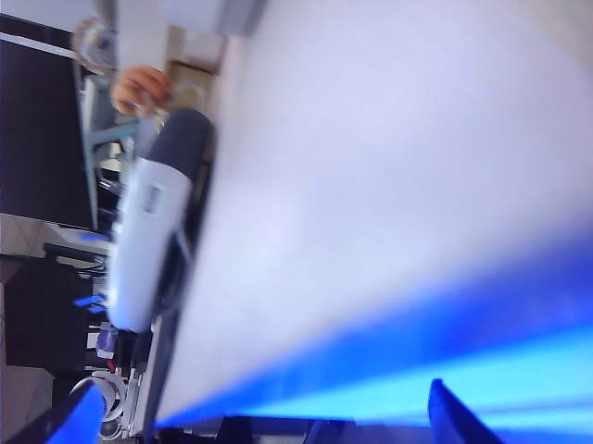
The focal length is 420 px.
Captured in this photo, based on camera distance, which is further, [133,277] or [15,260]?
[15,260]

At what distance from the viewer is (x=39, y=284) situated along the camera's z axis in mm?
1456

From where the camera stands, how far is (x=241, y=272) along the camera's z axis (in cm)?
13.3

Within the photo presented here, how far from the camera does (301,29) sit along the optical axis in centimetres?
13.0

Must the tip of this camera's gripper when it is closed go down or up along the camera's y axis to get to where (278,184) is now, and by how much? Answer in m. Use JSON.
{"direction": "up", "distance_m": 0.047}

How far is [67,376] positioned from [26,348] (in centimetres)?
147.4

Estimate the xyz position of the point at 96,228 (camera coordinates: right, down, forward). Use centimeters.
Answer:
(-46.2, 1.9, 95.4)

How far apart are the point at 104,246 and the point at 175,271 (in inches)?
58.54

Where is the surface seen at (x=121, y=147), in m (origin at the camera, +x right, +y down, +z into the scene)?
(-0.397, -0.161, 0.934)

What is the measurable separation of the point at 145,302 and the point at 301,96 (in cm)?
27.3

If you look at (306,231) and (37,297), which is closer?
(306,231)

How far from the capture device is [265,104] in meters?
0.160

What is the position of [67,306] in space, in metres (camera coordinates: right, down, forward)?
(-0.893, 0.328, 1.613)

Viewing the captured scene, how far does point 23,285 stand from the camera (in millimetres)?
1456

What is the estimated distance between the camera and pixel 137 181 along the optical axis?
0.952 ft

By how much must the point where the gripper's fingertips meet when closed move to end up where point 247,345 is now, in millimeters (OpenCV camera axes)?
(-4, -7, 8)

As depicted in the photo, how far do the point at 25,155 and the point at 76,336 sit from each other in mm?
1264

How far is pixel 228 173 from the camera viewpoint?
0.227 metres

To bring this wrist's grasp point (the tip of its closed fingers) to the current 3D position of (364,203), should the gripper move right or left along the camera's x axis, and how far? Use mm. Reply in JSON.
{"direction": "right", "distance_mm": 18}

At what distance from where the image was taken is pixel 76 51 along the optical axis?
1.738 ft

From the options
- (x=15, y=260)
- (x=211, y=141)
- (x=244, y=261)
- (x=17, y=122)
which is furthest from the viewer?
(x=15, y=260)

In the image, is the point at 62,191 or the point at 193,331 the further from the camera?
the point at 62,191

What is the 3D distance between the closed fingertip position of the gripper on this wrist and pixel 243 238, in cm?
5.7

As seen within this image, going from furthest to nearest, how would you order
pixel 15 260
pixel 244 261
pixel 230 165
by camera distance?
pixel 15 260, pixel 230 165, pixel 244 261

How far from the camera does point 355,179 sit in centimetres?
6.4

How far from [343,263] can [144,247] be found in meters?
0.267

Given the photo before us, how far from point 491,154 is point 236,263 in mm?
114
